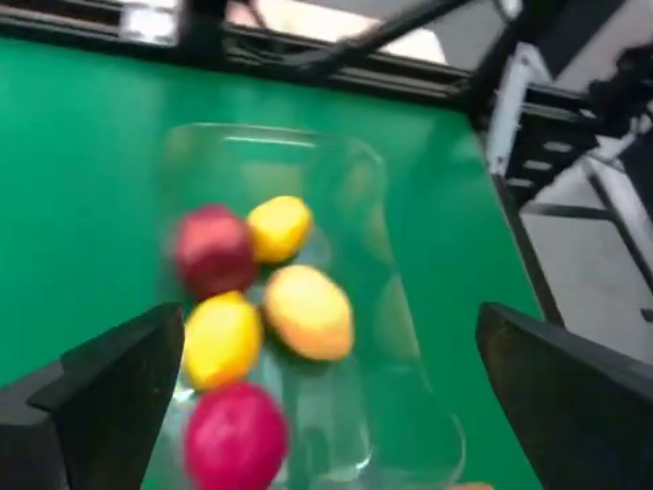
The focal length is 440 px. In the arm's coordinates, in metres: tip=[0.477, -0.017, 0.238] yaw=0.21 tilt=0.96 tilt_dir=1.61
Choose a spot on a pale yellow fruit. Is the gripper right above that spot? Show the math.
Pale yellow fruit: pixel (309, 312)
Where the gripper would land: (244, 449)
Offset right in the picture ≈ 0.043 m
Offset up in the picture ≈ 0.095 m
Picture right, in the arm's axes = (cos(yaw), sin(yaw)) = (cos(0.21), sin(0.21)) = (0.978, 0.208)
Picture up, in the arm's axes = (-sin(yaw), cos(yaw)) = (-0.208, 0.978)
Move = offset right · picture right + offset up · picture up = 0.043 · (0.978, 0.208) + 0.095 · (-0.208, 0.978) = (0.022, 0.102) m
Target = tip + move = (0.477, -0.017) + (0.022, 0.102) = (0.499, 0.085) m
Distance to move = √(0.022² + 0.102²) = 0.104 m
Lined up (within 0.02 m)? 0.104 ≥ 0.02, so no
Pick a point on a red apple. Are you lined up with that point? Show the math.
Red apple: pixel (215, 259)
Where the gripper would land: (244, 449)
Offset right in the picture ≈ -0.029 m
Offset up in the picture ≈ 0.125 m
Picture right, in the arm's axes = (cos(yaw), sin(yaw)) = (cos(0.21), sin(0.21)) = (0.978, 0.208)
Picture up, in the arm's axes = (-sin(yaw), cos(yaw)) = (-0.208, 0.978)
Move = offset right · picture right + offset up · picture up = -0.029 · (0.978, 0.208) + 0.125 · (-0.208, 0.978) = (-0.054, 0.116) m
Target = tip + move = (0.477, -0.017) + (-0.054, 0.116) = (0.423, 0.099) m
Distance to move = √((-0.054)² + 0.116²) = 0.128 m
Lined up (within 0.02 m)? 0.128 ≥ 0.02, so no
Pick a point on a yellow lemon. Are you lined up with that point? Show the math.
Yellow lemon: pixel (279, 218)
Where the gripper would land: (244, 449)
Offset right in the picture ≈ 0.020 m
Offset up in the picture ≈ 0.182 m
Picture right, in the arm's axes = (cos(yaw), sin(yaw)) = (cos(0.21), sin(0.21)) = (0.978, 0.208)
Picture up, in the arm's axes = (-sin(yaw), cos(yaw)) = (-0.208, 0.978)
Move = offset right · picture right + offset up · picture up = 0.020 · (0.978, 0.208) + 0.182 · (-0.208, 0.978) = (-0.018, 0.182) m
Target = tip + move = (0.477, -0.017) + (-0.018, 0.182) = (0.459, 0.165) m
Distance to move = √((-0.018)² + 0.182²) = 0.183 m
Lined up (within 0.02 m)? 0.183 ≥ 0.02, so no
